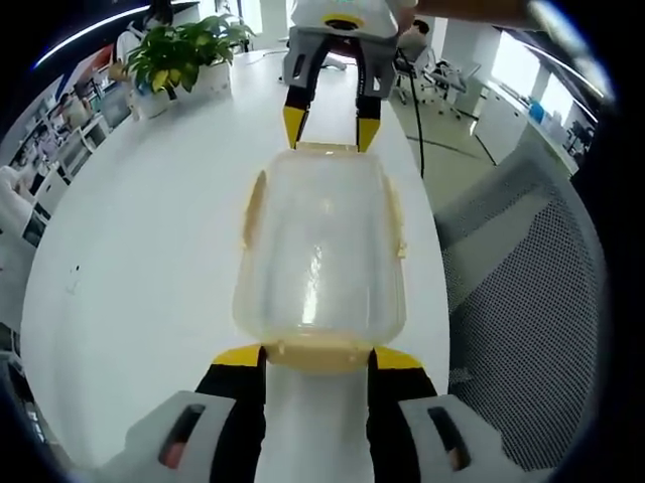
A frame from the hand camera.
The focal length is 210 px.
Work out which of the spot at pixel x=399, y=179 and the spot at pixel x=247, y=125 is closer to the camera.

spot at pixel x=399, y=179

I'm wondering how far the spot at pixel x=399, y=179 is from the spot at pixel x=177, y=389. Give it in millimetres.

382

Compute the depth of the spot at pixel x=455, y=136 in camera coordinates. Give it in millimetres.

1895

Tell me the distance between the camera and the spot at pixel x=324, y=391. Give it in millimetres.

156

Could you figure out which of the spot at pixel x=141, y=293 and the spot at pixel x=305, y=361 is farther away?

spot at pixel x=141, y=293

